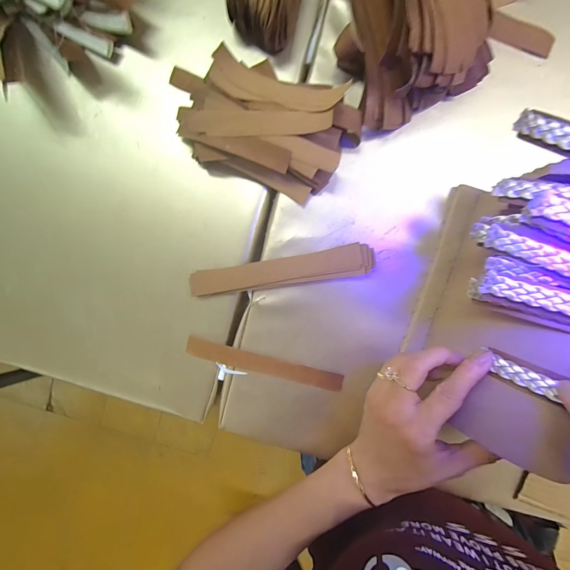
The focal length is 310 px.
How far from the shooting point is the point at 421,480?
24.1 cm

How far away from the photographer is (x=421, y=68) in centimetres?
23.1

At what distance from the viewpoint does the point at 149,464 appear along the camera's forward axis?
110.1 cm

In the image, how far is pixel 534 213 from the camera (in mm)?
187

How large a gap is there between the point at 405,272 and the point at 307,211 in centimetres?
11.3

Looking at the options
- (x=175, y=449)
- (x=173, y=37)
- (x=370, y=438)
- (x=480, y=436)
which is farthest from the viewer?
(x=175, y=449)

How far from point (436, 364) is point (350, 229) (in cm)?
14.3

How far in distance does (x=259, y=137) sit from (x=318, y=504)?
1.064 feet

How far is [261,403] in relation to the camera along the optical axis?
0.327 meters

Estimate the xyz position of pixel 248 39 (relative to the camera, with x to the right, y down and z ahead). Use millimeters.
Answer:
(-33, -226, 290)

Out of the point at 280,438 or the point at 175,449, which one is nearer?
the point at 280,438

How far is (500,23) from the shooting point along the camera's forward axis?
27.9 cm

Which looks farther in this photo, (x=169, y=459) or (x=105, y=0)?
(x=169, y=459)

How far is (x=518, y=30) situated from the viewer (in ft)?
0.919

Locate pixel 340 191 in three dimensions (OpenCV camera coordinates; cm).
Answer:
(5.3, -8.9, 30.2)

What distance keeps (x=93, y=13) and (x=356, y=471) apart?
46.4 centimetres

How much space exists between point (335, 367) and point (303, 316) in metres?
0.062

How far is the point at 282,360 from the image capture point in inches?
12.68

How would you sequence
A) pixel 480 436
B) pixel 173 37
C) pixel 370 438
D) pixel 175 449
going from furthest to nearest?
pixel 175 449 → pixel 173 37 → pixel 370 438 → pixel 480 436

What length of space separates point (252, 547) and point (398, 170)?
376 mm

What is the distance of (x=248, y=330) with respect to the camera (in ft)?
1.047

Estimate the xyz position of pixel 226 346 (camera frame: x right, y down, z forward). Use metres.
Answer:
(-0.060, 0.063, 0.324)

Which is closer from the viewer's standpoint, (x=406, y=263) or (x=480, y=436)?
(x=480, y=436)
